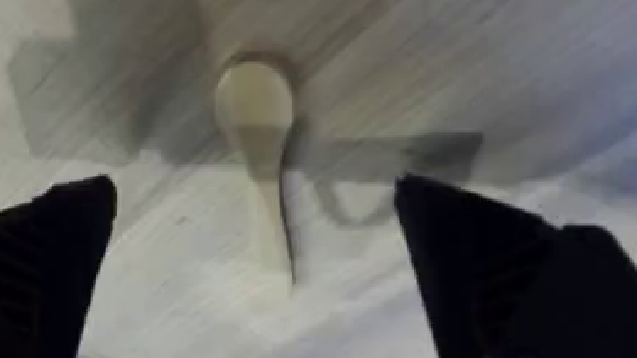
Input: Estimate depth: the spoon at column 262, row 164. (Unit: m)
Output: Roughly 0.209 m from the viewpoint.
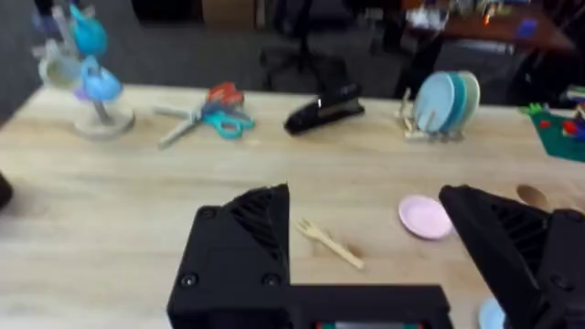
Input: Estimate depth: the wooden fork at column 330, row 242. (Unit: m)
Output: Roughly 0.474 m from the viewpoint.
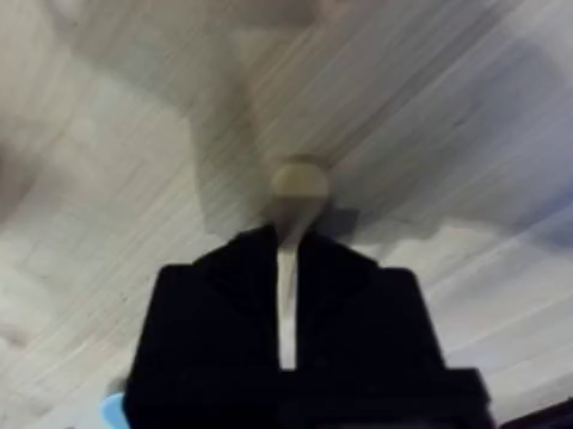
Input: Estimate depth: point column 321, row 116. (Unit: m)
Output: Roughly 0.166 m from the viewpoint.
